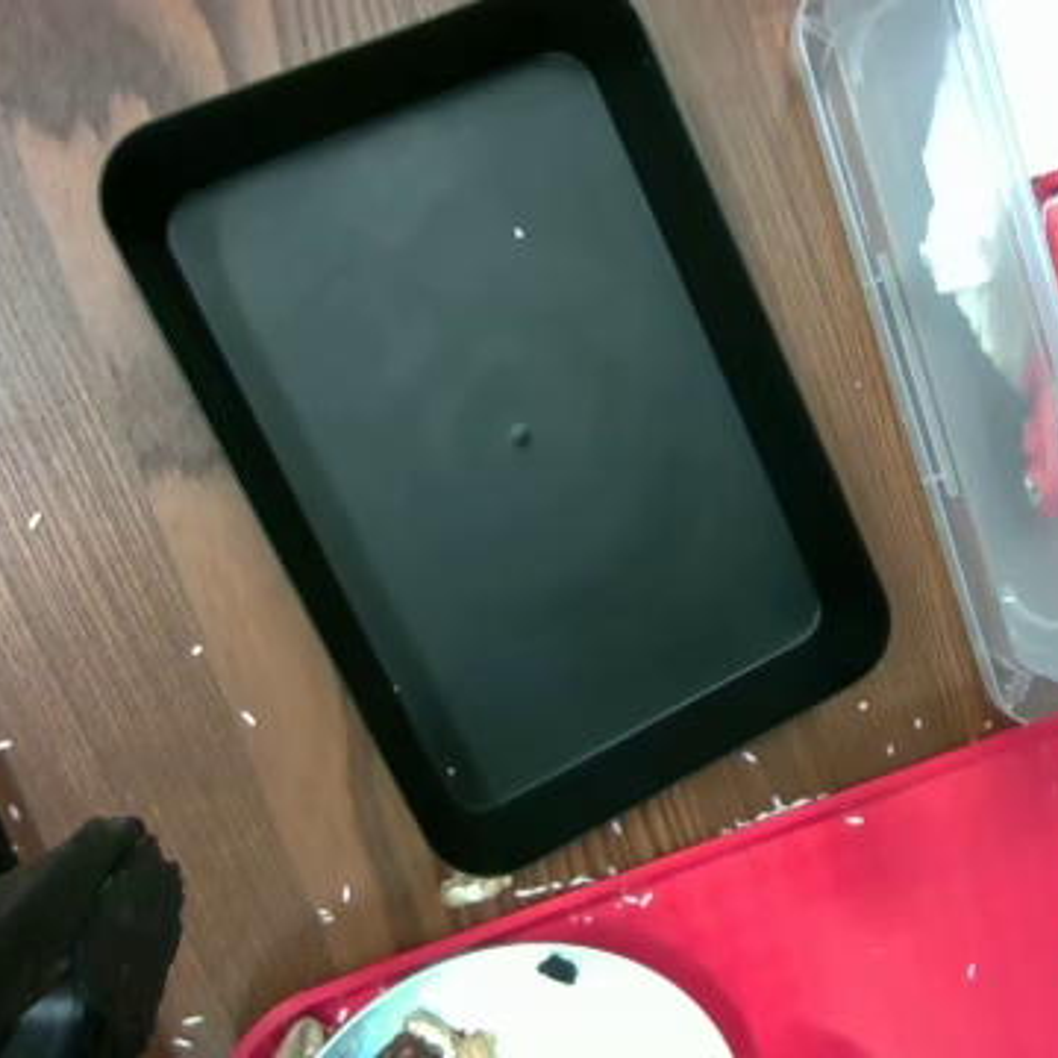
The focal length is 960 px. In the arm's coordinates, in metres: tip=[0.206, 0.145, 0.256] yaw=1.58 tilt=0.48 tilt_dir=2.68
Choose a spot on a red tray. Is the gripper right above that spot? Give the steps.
Red tray: at (859, 927)
Spot straight below the gripper: (462, 595)
Error right in the image ≈ 0.165 m
Error up in the image ≈ -0.143 m
Image right, in the arm's axes = (cos(yaw), sin(yaw)) = (cos(1.58), sin(1.58)) = (-0.009, 1.000)
Image up, in the arm's axes = (-sin(yaw), cos(yaw)) = (-1.000, -0.009)
Move = error right × image right + error up × image up = 0.165 × (-0.009, 1.000) + (-0.143) × (-1.000, -0.009) = (0.142, 0.166) m
New position = tip + move = (0.206, 0.145) + (0.142, 0.166) = (0.348, 0.311) m
Length of the move = √(0.142² + 0.166²) = 0.218 m
Lined up (within 0.02 m)? 0.218 ≥ 0.02, so no
